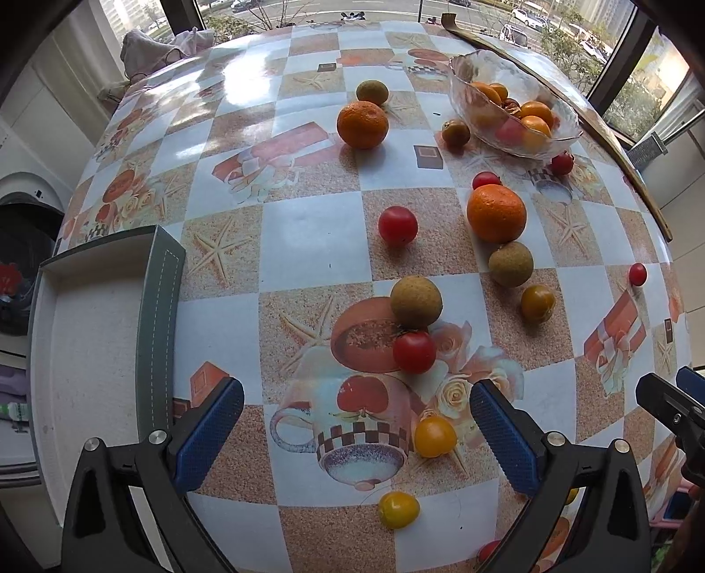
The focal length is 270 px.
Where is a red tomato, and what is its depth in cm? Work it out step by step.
Position in the image: (414, 349)
Edge pixels: (392, 352), (435, 352)
Span in the image = 435 - 392 = 43 px
Real span: about 2.1 cm
Distance = focal length * real span / span in the image = 270 * 2.1 / 43 = 13.2 cm
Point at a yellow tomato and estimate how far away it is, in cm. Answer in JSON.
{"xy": [397, 508], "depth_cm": 10.6}
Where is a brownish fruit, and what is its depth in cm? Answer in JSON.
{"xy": [537, 297], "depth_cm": 13.0}
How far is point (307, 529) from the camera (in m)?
0.116
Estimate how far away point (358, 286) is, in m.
0.152
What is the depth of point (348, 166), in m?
0.174
